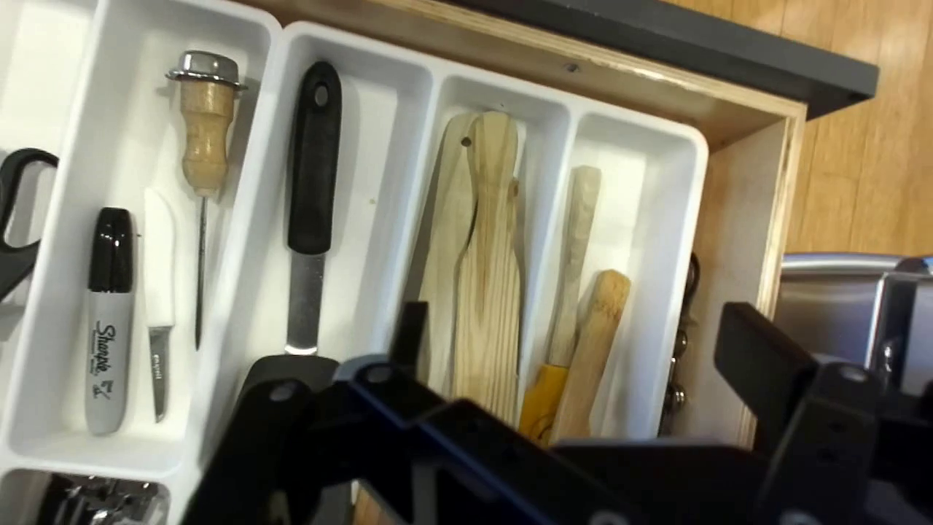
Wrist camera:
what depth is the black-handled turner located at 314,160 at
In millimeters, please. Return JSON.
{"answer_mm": 346}

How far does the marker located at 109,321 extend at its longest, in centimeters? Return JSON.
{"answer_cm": 14.0}

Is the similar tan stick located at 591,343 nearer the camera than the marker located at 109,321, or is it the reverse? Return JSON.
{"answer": "marker"}

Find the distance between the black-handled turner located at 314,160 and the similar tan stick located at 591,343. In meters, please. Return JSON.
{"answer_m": 0.227}

